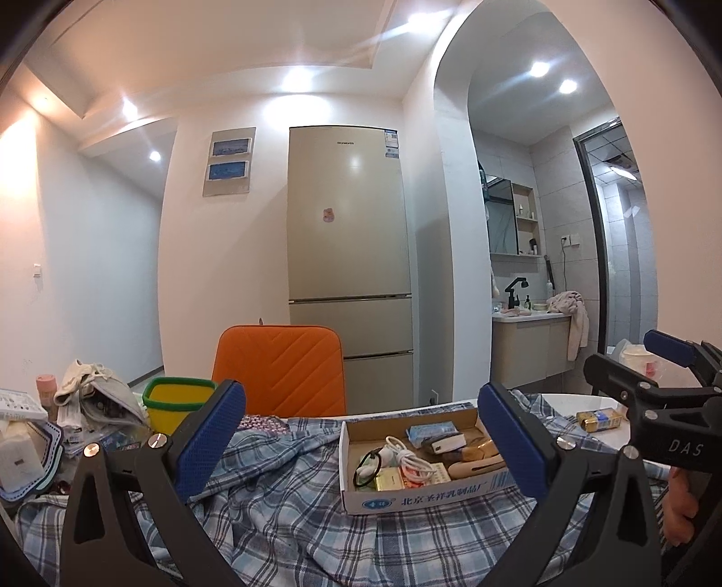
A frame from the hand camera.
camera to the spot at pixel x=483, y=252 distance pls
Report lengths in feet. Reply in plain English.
4.4 feet or so.

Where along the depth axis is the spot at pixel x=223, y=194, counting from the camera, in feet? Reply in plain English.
Looks like 4.9 feet.

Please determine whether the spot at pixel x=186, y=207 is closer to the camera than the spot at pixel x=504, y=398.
no

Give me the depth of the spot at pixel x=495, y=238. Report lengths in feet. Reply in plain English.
Roughly 5.9 feet from the viewpoint.

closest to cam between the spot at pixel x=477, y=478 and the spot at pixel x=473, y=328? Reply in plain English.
The spot at pixel x=477, y=478 is in front.

